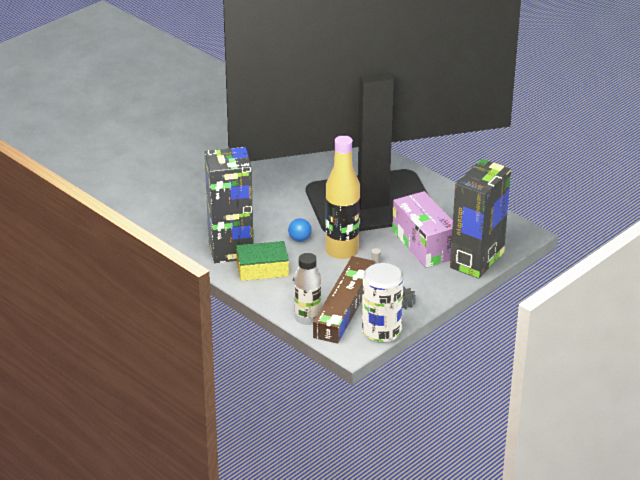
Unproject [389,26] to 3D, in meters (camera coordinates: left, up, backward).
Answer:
(-0.121, 0.372, -2.832)

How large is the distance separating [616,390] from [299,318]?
54.2 cm

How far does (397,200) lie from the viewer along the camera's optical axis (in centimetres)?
292.9

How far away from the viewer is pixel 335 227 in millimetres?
2867

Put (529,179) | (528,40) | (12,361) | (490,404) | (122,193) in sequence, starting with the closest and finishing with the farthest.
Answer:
(12,361) → (122,193) → (490,404) → (529,179) → (528,40)

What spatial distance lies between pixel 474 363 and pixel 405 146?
1.02 meters

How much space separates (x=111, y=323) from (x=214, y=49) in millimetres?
2983

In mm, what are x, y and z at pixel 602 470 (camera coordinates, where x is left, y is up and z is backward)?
(-466, -380, -2681)

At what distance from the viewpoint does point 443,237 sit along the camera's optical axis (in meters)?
2.86

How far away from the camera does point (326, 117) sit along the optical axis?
2.91m

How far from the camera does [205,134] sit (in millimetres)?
3241

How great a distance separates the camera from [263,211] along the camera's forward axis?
9.921 feet

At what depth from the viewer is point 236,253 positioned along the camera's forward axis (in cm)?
287.5

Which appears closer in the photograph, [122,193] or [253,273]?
[253,273]

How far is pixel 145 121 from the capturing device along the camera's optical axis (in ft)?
10.76

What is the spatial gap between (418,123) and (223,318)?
1379 millimetres

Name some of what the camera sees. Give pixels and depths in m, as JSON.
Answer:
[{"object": "box", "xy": [423, 228], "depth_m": 2.858}, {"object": "sponge", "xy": [262, 260], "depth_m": 2.834}]

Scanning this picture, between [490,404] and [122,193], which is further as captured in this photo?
[490,404]
